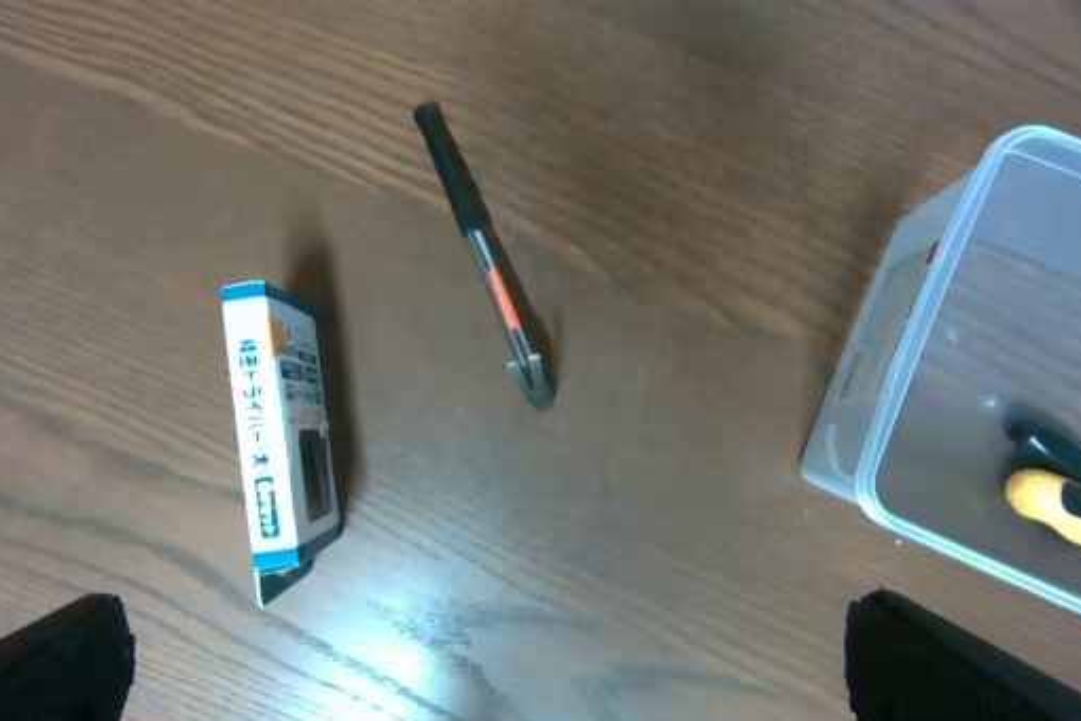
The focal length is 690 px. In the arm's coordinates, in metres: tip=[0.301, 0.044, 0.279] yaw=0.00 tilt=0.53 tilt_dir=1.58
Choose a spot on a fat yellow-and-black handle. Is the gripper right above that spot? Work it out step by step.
Fat yellow-and-black handle: pixel (1050, 499)
Spot straight below the gripper: (507, 484)
Gap right in the image ≈ 0.281 m
Gap up in the image ≈ -0.003 m
Image right, in the arm's axes = (cos(yaw), sin(yaw)) = (cos(0.00), sin(0.00)) = (1.000, 0.000)
Image up, in the arm's axes = (-sin(yaw), cos(yaw)) = (0.000, 1.000)
Move = gap right * image right + gap up * image up = 0.281 * (1.000, 0.000) + (-0.003) * (0.000, 1.000) = (0.281, -0.003) m
New position = tip + move = (0.301, 0.044) + (0.281, -0.003) = (0.582, 0.041) m
Length of the move = sqrt(0.281^2 + (-0.003)^2) = 0.281 m
Lined up (within 0.02 m)? 0.281 >= 0.02, so no
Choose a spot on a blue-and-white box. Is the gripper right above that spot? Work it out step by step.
Blue-and-white box: pixel (270, 317)
Spot straight below the gripper: (507, 484)
Gap right in the image ≈ -0.111 m
Gap up in the image ≈ 0.080 m
Image right, in the arm's axes = (cos(yaw), sin(yaw)) = (cos(0.00), sin(0.00)) = (1.000, 0.000)
Image up, in the arm's axes = (-sin(yaw), cos(yaw)) = (0.000, 1.000)
Move = gap right * image right + gap up * image up = -0.111 * (1.000, 0.000) + 0.080 * (0.000, 1.000) = (-0.111, 0.080) m
New position = tip + move = (0.301, 0.044) + (-0.111, 0.080) = (0.190, 0.124) m
Length of the move = sqrt((-0.111)^2 + 0.080^2) = 0.137 m
Lined up (within 0.02 m)? 0.137 >= 0.02, so no
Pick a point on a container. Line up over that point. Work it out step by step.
Container: pixel (1018, 317)
Spot straight below the gripper: (507, 484)
Gap right in the image ≈ 0.289 m
Gap up in the image ≈ 0.097 m
Image right, in the arm's axes = (cos(yaw), sin(yaw)) = (cos(0.00), sin(0.00)) = (1.000, 0.000)
Image up, in the arm's axes = (-sin(yaw), cos(yaw)) = (0.000, 1.000)
Move = gap right * image right + gap up * image up = 0.289 * (1.000, 0.000) + 0.097 * (0.000, 1.000) = (0.289, 0.097) m
New position = tip + move = (0.301, 0.044) + (0.289, 0.097) = (0.590, 0.141) m
Length of the move = sqrt(0.289^2 + 0.097^2) = 0.305 m
Lined up before moving (within 0.02 m)? 0.305 >= 0.02, so no
